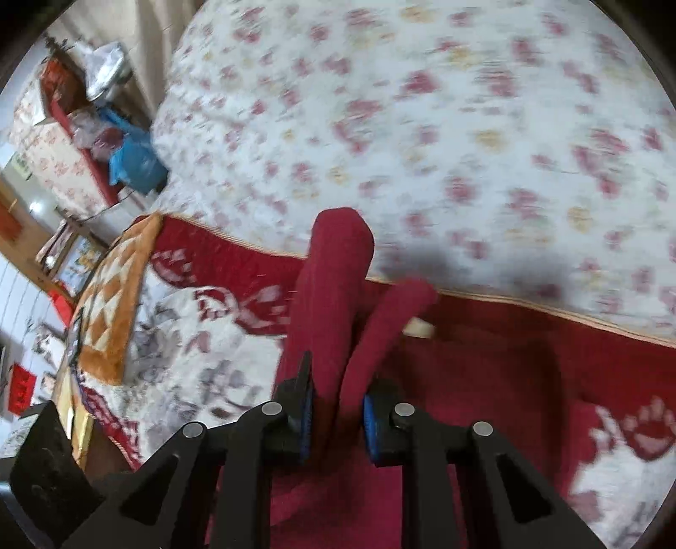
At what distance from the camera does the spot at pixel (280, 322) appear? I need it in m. 0.33 m.
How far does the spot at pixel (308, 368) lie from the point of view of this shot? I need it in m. 0.10 m.
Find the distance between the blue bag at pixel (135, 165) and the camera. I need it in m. 0.63 m.
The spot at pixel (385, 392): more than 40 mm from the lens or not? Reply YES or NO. YES.
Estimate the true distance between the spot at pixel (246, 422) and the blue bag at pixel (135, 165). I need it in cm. 99 cm.
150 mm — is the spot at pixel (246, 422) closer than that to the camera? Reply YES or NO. YES.
